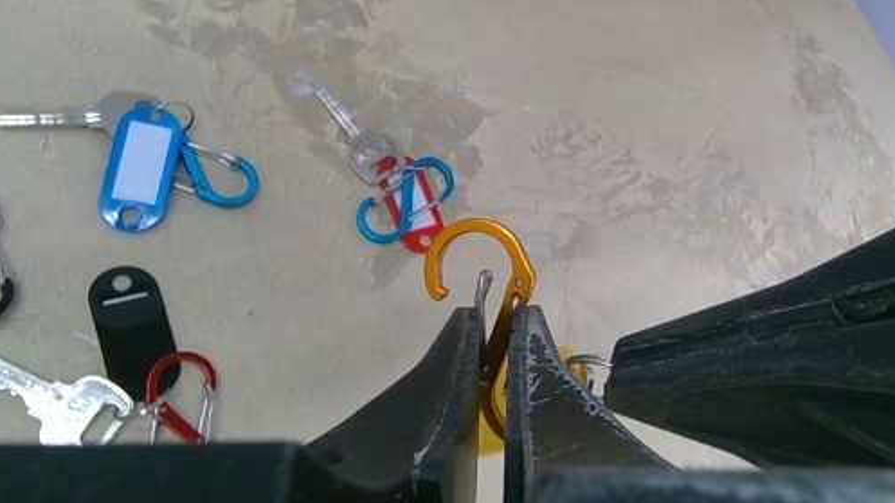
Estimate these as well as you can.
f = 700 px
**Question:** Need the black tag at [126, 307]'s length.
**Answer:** 4.1 centimetres

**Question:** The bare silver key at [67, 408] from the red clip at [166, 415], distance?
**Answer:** 2.9 centimetres

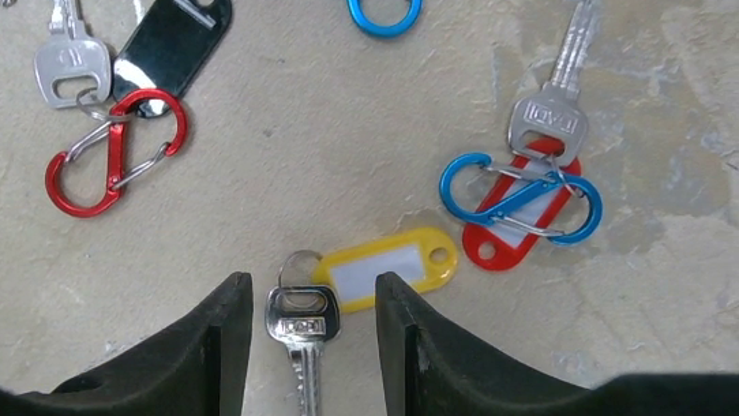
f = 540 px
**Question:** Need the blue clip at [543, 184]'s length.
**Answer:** 5.1 centimetres

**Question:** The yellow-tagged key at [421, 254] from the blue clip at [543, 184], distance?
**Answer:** 4.4 centimetres

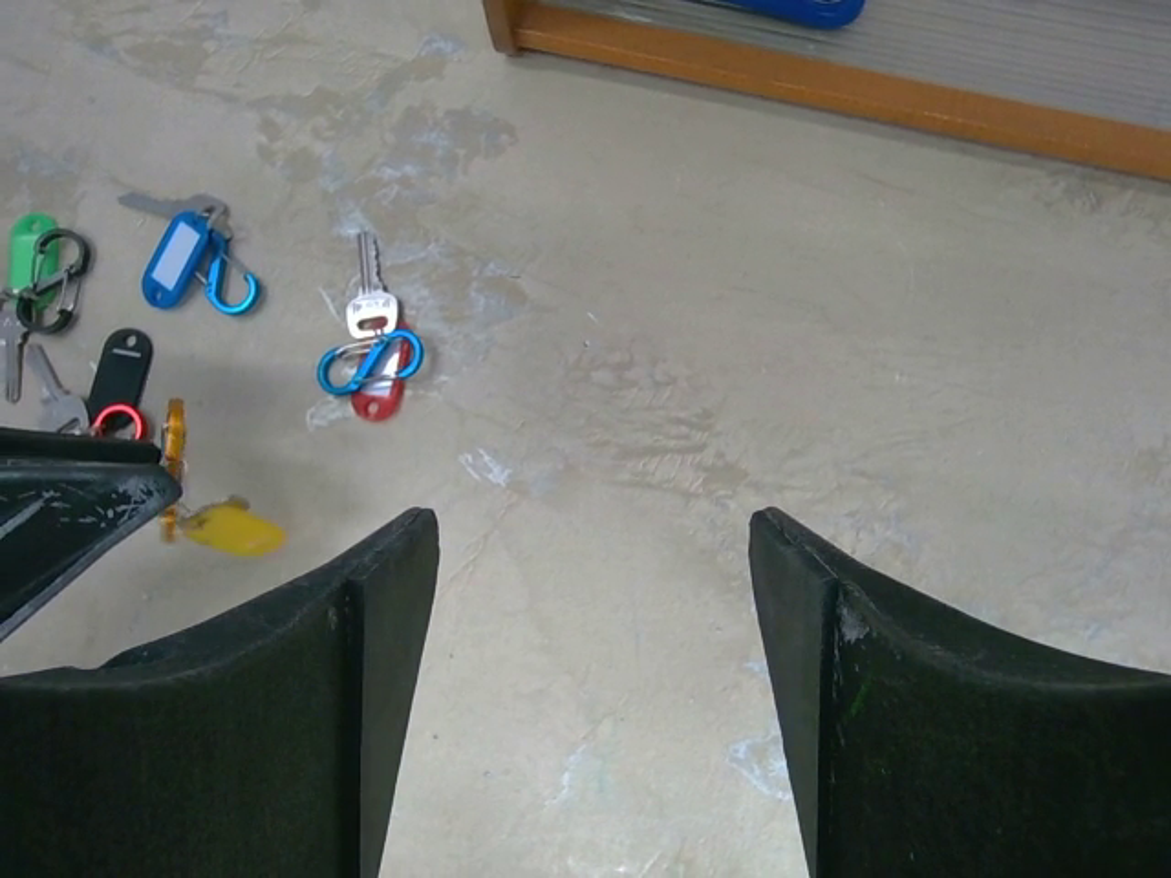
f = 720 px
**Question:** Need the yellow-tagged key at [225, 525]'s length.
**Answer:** 3.9 centimetres

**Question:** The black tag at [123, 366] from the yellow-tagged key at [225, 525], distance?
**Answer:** 9.8 centimetres

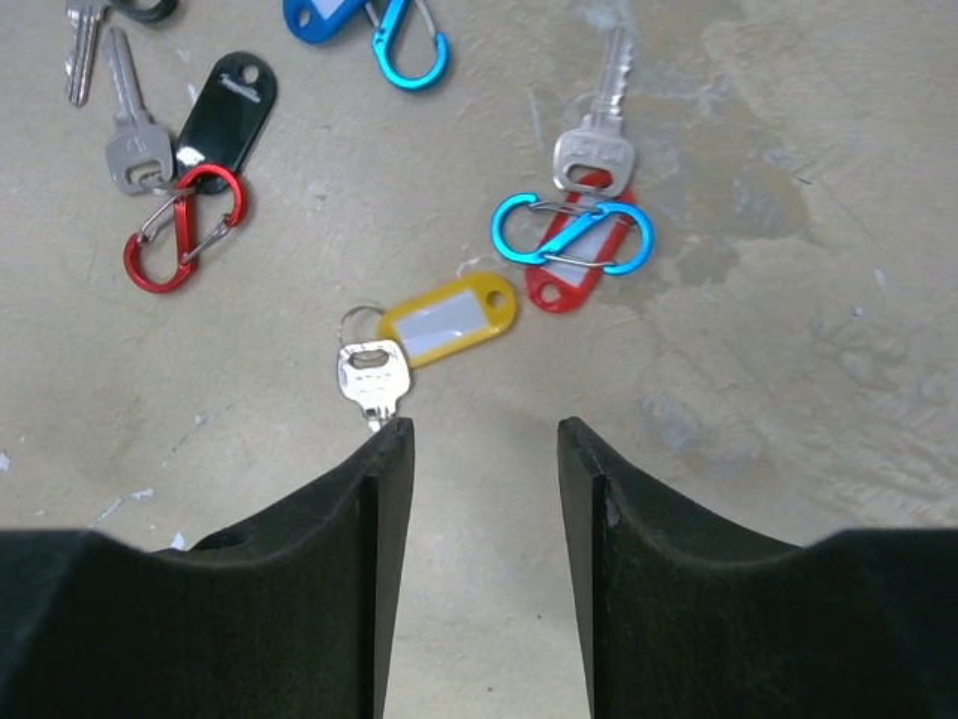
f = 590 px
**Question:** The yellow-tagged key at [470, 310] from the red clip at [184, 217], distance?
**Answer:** 10.0 centimetres

